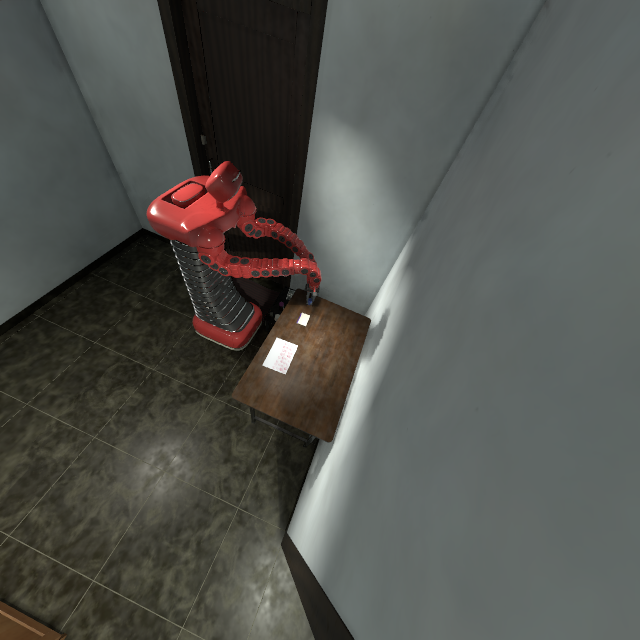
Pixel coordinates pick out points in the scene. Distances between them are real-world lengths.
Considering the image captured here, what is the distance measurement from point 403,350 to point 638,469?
66.2 cm

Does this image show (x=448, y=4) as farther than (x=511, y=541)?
Yes

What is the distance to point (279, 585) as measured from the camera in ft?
5.036

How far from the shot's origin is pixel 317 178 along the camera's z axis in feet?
5.693

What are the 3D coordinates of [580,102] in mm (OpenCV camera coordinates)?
(461, -385, 449)

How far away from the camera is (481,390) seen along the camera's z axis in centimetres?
38.4

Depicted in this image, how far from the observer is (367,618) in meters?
0.422

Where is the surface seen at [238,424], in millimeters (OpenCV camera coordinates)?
(-638, 819, 1986)

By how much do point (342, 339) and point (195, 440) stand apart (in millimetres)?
1323

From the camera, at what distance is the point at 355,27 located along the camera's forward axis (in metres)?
1.160

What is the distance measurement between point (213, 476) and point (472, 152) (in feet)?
7.796

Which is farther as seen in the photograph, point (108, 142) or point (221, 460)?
point (108, 142)

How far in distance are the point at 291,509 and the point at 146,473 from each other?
1.014 metres

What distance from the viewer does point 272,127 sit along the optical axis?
5.526 feet

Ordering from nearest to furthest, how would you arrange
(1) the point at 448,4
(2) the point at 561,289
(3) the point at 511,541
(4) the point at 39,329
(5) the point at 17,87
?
(3) the point at 511,541, (2) the point at 561,289, (1) the point at 448,4, (5) the point at 17,87, (4) the point at 39,329

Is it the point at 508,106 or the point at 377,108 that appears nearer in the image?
the point at 508,106

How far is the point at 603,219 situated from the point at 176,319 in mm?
2686

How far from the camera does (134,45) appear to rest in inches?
60.46

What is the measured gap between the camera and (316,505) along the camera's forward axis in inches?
44.57

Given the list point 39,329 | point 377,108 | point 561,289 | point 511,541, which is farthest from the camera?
point 39,329

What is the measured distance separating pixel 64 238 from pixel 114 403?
149.9 centimetres

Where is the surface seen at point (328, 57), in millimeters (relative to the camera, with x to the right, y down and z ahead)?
(42, -1312, 1267)

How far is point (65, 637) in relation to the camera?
4.234ft
